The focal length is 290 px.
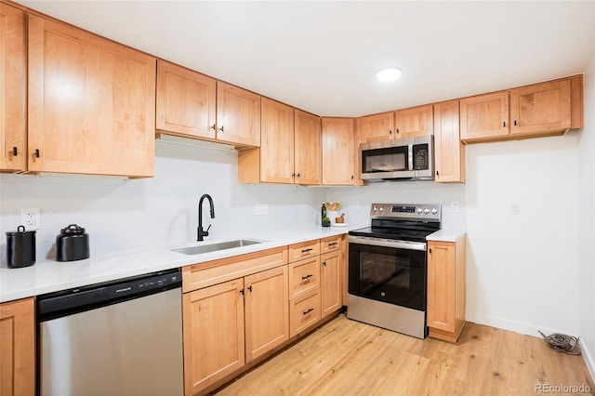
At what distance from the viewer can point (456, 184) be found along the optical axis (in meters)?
2.99

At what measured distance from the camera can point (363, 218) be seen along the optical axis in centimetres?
360

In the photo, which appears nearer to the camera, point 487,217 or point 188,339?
point 188,339

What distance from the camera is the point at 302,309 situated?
2582 millimetres

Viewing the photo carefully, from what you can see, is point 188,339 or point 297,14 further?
point 188,339

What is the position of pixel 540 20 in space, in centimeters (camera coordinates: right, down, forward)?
(126, -92, 152)

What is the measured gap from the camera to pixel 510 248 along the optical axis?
273cm

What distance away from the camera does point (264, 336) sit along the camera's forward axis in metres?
2.21

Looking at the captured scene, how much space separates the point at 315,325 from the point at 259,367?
767mm

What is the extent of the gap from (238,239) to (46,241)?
1.27 meters

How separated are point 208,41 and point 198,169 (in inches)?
41.6

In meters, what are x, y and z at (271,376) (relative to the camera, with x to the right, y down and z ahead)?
(-0.19, 1.27, 2.07)

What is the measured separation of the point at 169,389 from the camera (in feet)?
5.41

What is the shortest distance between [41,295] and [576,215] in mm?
3620

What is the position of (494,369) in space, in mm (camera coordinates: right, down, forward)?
(1431, 1248, 2127)

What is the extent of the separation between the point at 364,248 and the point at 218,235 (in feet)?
4.68

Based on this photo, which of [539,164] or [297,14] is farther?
[539,164]

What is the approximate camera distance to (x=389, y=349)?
2.43 metres

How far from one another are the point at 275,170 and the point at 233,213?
56 centimetres

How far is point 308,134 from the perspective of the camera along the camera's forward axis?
3148 millimetres

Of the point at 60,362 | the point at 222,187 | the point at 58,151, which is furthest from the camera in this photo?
the point at 222,187

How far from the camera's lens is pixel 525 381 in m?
1.98

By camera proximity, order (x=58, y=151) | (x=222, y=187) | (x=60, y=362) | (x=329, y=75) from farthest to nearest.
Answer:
(x=222, y=187) > (x=329, y=75) > (x=58, y=151) > (x=60, y=362)
